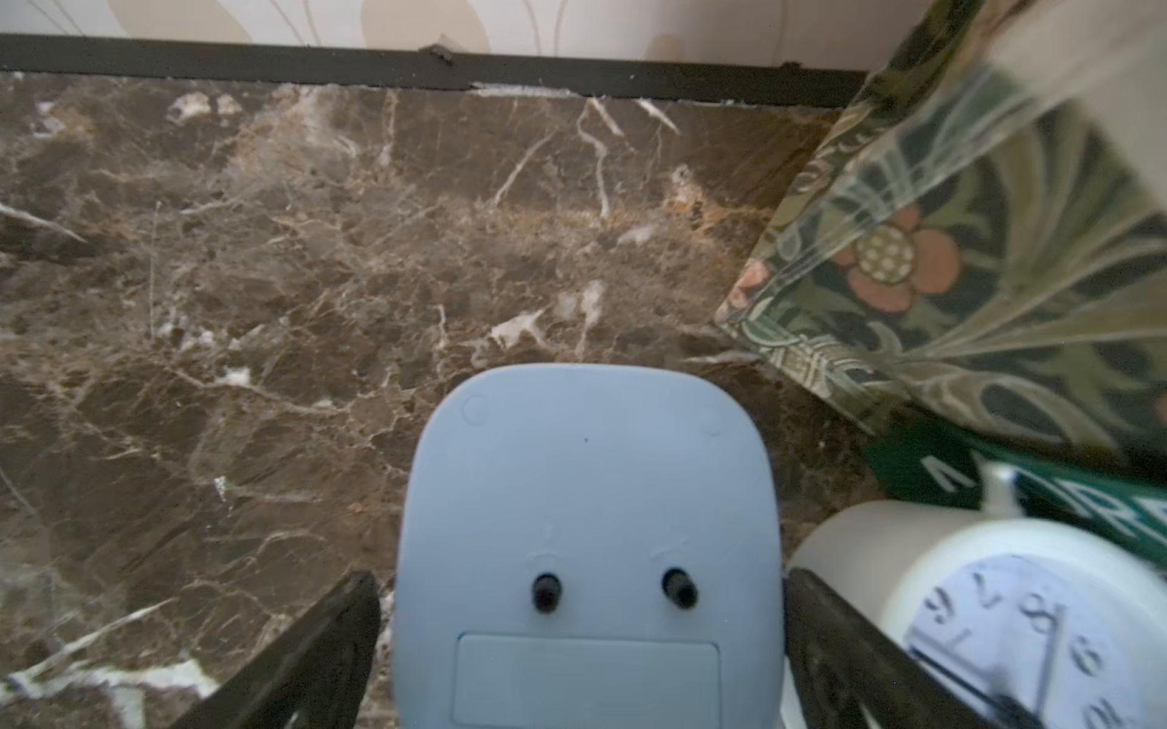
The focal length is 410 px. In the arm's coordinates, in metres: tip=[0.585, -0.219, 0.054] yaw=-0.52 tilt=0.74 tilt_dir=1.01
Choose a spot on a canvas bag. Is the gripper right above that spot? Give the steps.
Canvas bag: pixel (947, 252)
Where the gripper would land: (578, 594)
Gap right in the picture: about 0.071 m
Gap up in the picture: about 0.064 m
Picture right, in the arm's axes = (cos(yaw), sin(yaw)) = (cos(-0.52), sin(-0.52)) = (0.868, -0.497)
Picture up, in the arm's axes = (-sin(yaw), cos(yaw)) = (0.497, 0.868)
Move = gap right * picture right + gap up * picture up = 0.071 * (0.868, -0.497) + 0.064 * (0.497, 0.868) = (0.093, 0.020) m
New position = tip + move = (0.585, -0.219) + (0.093, 0.020) = (0.678, -0.199) m
Length of the move = sqrt(0.093^2 + 0.020^2) = 0.095 m
Lined up (within 0.02 m)? 0.095 >= 0.02, so no
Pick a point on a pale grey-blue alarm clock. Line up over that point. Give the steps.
Pale grey-blue alarm clock: pixel (586, 479)
Where the gripper would land: (578, 594)
Gap right in the picture: about 0.002 m
Gap up in the picture: about 0.025 m
Picture right, in the arm's axes = (cos(yaw), sin(yaw)) = (cos(-0.52), sin(-0.52)) = (0.868, -0.497)
Picture up, in the arm's axes = (-sin(yaw), cos(yaw)) = (0.497, 0.868)
Move = gap right * picture right + gap up * picture up = 0.002 * (0.868, -0.497) + 0.025 * (0.497, 0.868) = (0.014, 0.021) m
New position = tip + move = (0.585, -0.219) + (0.014, 0.021) = (0.599, -0.198) m
Length of the move = sqrt(0.014^2 + 0.021^2) = 0.025 m
Lined up before moving (within 0.02 m)? 0.025 >= 0.02, so no
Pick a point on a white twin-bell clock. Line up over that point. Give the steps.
White twin-bell clock: pixel (1011, 617)
Where the gripper would land: (578, 594)
Gap right in the picture: about 0.101 m
Gap up in the picture: about -0.005 m
Picture right, in the arm's axes = (cos(yaw), sin(yaw)) = (cos(-0.52), sin(-0.52)) = (0.868, -0.497)
Picture up, in the arm's axes = (-sin(yaw), cos(yaw)) = (0.497, 0.868)
Move = gap right * picture right + gap up * picture up = 0.101 * (0.868, -0.497) + (-0.005) * (0.497, 0.868) = (0.085, -0.055) m
New position = tip + move = (0.585, -0.219) + (0.085, -0.055) = (0.670, -0.274) m
Length of the move = sqrt(0.085^2 + (-0.055)^2) = 0.101 m
Lined up before moving (within 0.02 m)? 0.101 >= 0.02, so no
